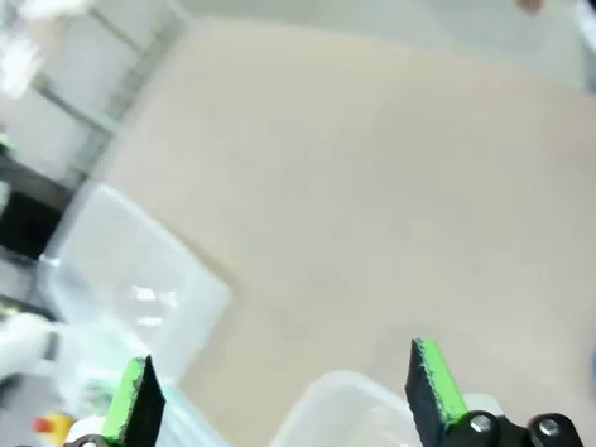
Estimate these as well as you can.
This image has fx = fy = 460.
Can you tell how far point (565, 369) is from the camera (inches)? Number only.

14.6

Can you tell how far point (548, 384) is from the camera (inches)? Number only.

14.7

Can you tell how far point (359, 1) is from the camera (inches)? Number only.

74.8

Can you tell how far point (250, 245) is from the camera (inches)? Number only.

24.8

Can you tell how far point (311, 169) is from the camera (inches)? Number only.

24.7

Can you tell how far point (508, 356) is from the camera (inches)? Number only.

16.0

